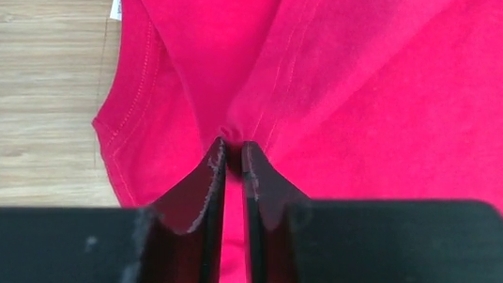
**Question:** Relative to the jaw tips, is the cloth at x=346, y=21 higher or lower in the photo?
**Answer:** higher

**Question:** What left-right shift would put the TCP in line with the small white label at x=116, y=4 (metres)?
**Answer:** left by 0.081 m

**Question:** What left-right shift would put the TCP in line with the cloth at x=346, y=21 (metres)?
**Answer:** right by 0.071 m

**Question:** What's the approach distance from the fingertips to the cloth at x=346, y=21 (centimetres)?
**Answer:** 10.9 cm

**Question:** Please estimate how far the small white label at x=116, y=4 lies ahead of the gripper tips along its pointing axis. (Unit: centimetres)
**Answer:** 12.6 cm

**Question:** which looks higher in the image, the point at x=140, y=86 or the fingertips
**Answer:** the point at x=140, y=86

